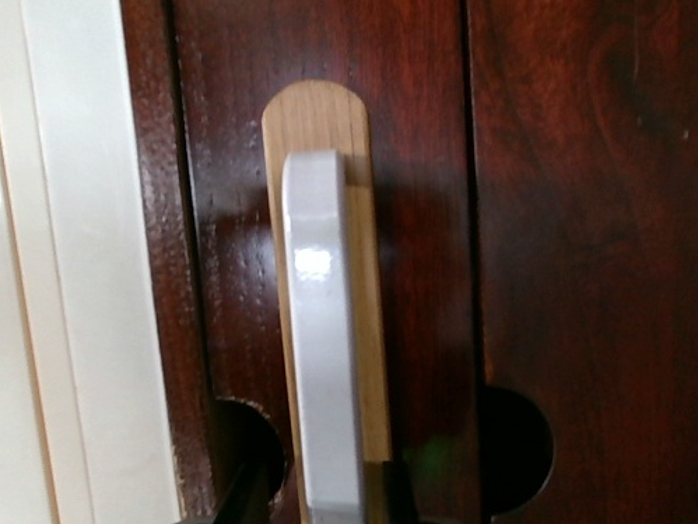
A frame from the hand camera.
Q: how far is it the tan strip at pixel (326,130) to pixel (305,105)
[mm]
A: 9
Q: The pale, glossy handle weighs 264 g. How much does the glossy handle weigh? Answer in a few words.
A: 264 g
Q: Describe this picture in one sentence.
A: A close-up shows a pale grey, glossy handle on a light wood backing, in front of dark reddish-brown wood with two dark rounded openings near the bottom and a white surface at the left.
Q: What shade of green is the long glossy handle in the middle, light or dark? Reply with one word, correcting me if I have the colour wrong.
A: Grey
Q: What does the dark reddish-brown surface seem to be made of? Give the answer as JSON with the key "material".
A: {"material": "wood"}
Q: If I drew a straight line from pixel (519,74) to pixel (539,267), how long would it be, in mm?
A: 52
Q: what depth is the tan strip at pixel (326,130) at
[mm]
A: 149
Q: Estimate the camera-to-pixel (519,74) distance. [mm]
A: 146
